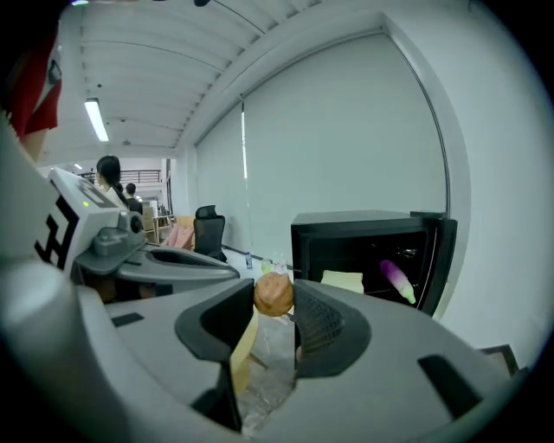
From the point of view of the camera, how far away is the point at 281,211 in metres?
1.207

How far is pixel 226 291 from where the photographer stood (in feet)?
0.258

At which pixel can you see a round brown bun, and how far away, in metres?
[274,292], 0.097 metres

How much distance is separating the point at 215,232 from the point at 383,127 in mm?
1892

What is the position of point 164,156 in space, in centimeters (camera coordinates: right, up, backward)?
(-292.1, 161.9, -263.6)

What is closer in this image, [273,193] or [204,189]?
[273,193]

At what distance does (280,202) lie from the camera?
3.949 ft

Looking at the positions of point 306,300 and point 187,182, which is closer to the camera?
point 306,300

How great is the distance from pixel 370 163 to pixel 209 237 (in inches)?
70.60

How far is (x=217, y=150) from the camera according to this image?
1.812m

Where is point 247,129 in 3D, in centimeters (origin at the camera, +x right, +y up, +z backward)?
(-32.7, 103.9, -135.0)

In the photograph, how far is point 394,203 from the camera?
25.89 inches

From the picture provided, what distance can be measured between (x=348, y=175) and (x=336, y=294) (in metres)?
0.942

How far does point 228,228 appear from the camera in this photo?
1.863m

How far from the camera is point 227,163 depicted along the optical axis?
1.676 m

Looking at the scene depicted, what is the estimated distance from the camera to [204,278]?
9.1 centimetres

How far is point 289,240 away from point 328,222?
0.956 metres

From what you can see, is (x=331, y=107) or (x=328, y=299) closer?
(x=328, y=299)
